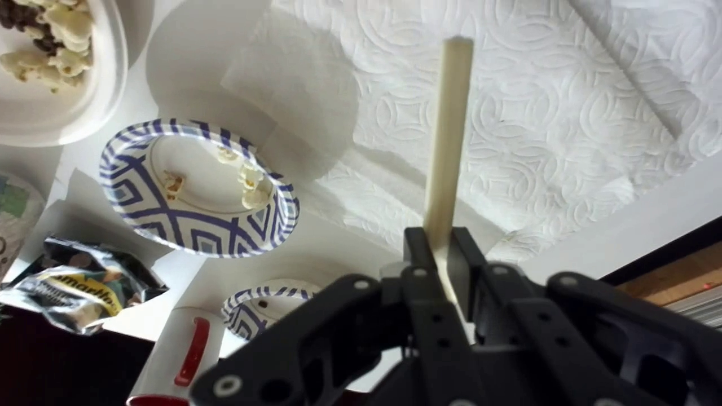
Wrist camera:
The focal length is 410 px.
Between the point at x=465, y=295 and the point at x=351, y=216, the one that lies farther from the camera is the point at x=351, y=216.
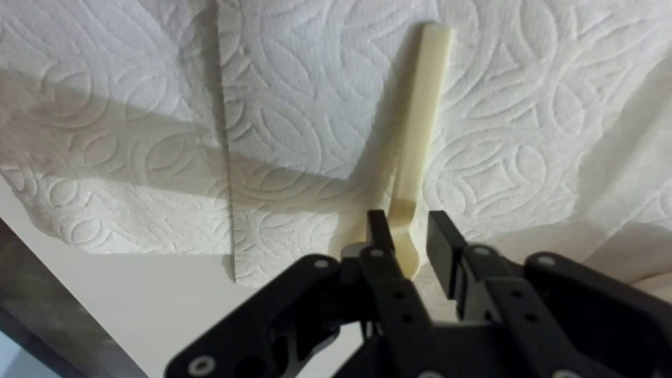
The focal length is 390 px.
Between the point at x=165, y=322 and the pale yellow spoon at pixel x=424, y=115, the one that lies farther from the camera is the point at x=165, y=322.
